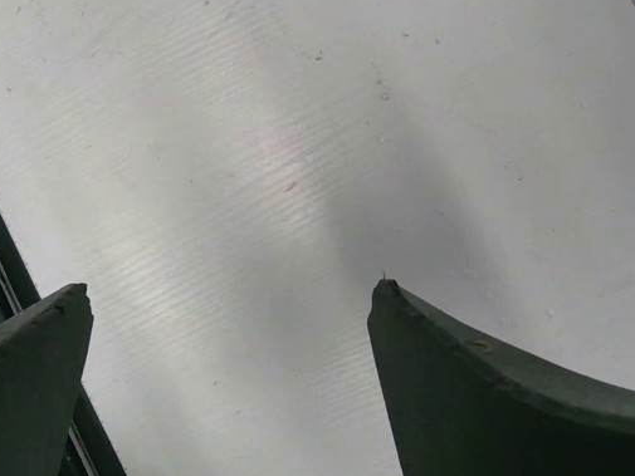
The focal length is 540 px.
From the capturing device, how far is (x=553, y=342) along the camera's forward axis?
12.15 inches

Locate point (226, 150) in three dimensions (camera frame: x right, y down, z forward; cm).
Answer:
(-5.2, -5.0, 30.6)

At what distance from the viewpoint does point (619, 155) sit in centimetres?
30.3

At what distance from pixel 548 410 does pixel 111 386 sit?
0.971 feet

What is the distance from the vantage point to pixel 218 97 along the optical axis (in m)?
0.304

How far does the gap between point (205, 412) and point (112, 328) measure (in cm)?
7.5

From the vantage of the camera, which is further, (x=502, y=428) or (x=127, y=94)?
(x=127, y=94)

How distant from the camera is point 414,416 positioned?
0.390ft

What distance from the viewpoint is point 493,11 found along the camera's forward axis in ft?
0.983

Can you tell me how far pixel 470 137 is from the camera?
30.3 centimetres

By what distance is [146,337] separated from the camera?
313 mm

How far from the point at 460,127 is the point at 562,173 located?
0.187 feet

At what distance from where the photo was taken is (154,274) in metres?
0.311

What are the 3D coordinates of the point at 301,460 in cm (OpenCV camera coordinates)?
(-1.1, 12.8, 31.5)

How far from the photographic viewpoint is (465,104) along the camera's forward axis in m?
0.302

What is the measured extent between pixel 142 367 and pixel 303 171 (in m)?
0.150

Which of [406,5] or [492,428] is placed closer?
[492,428]

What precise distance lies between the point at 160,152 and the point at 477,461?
260 millimetres

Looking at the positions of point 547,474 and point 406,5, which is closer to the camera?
point 547,474

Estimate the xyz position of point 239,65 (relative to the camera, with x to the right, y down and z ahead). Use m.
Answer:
(-0.045, -0.098, 0.303)

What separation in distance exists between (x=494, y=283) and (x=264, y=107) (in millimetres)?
157
